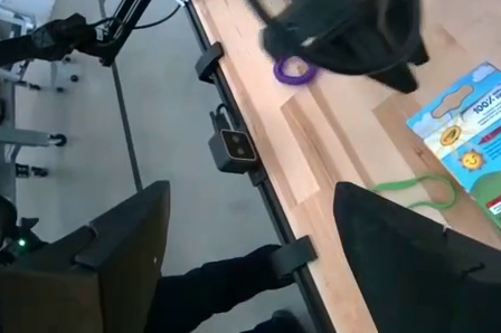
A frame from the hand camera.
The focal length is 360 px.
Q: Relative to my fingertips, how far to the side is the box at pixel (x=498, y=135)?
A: 181mm to the right
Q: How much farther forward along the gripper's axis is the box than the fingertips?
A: about 134mm
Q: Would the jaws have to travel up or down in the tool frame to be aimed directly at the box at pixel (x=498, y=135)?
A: down
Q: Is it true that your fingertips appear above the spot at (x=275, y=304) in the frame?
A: yes
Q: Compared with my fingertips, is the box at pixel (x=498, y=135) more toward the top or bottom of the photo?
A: top
